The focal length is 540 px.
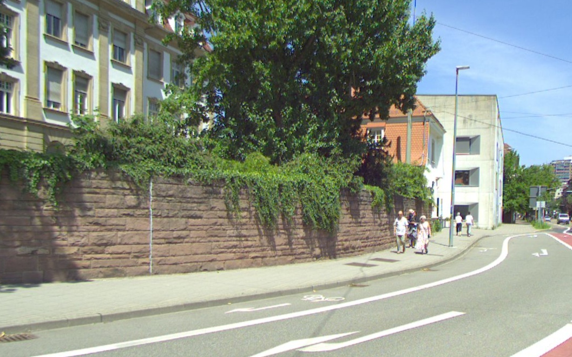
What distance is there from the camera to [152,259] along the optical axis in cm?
1242

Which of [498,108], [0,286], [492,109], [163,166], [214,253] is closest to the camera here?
[0,286]

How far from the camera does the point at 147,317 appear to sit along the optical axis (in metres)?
8.34

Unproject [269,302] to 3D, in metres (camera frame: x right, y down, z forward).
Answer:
(-0.29, 2.21, 9.78)

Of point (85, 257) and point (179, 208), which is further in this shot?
point (179, 208)

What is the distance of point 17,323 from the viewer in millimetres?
7348

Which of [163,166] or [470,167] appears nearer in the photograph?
[163,166]

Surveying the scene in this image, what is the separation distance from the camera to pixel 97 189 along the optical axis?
11.7 metres

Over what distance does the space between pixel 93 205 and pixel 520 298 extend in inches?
353

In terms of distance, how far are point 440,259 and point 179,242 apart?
1001 centimetres

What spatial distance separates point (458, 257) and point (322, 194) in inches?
286

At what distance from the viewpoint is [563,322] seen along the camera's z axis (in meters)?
7.72

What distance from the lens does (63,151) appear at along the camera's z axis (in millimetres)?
11721

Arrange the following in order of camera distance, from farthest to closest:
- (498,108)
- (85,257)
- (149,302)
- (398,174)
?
1. (498,108)
2. (398,174)
3. (85,257)
4. (149,302)

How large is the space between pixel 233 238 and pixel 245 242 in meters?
0.44

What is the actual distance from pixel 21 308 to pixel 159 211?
4629 millimetres

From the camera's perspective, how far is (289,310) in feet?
29.1

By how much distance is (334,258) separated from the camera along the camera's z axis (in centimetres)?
1735

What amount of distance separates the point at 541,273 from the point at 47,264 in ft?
41.0

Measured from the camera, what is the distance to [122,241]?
12.0 metres

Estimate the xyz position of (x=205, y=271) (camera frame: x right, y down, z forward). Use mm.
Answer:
(-1961, 2200, 13106)

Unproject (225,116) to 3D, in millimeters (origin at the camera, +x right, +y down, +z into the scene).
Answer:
(-3120, -3056, 28258)

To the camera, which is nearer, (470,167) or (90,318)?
(90,318)
